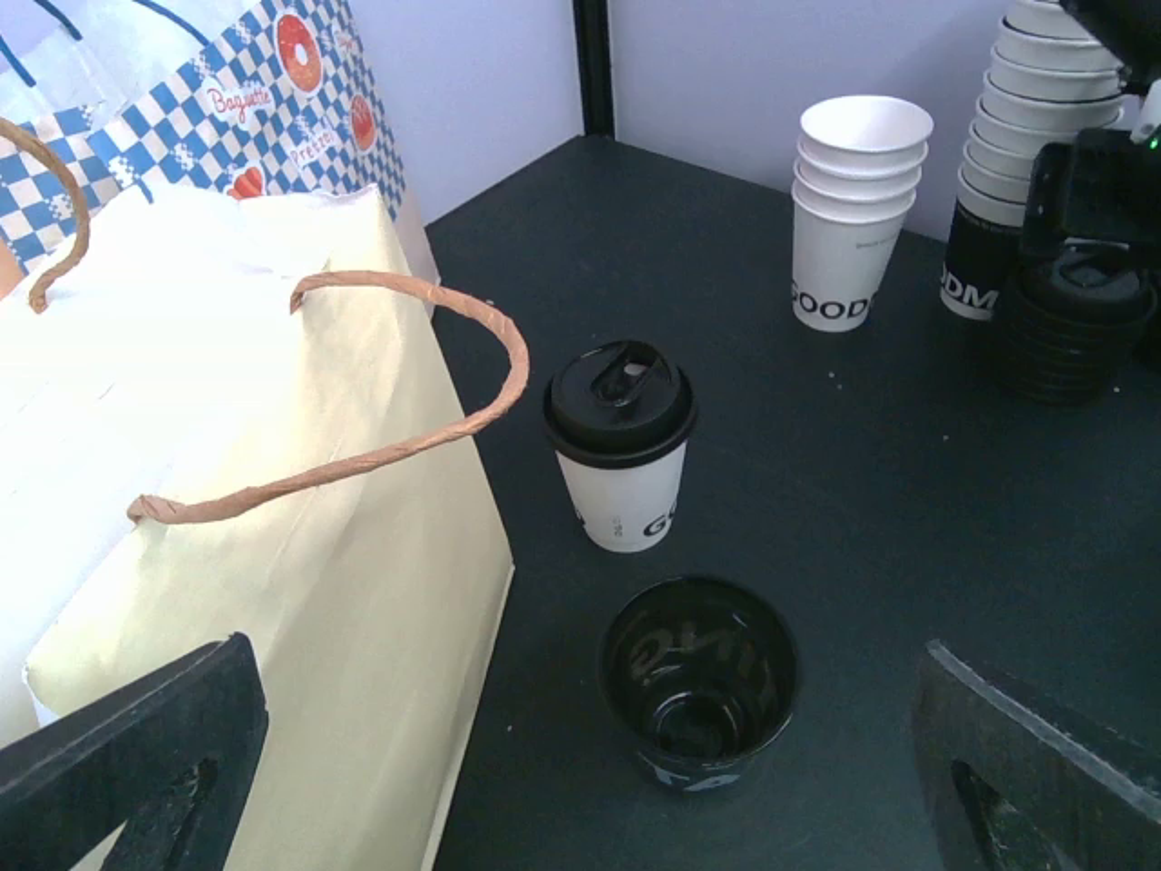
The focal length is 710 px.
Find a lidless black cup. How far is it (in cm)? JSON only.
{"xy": [699, 661], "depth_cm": 37.5}
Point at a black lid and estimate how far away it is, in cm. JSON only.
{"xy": [619, 407], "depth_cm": 37.8}
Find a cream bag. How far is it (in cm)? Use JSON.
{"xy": [365, 581], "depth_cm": 25.0}
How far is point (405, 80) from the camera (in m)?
0.684
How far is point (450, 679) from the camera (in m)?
0.344
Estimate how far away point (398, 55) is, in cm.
66.7
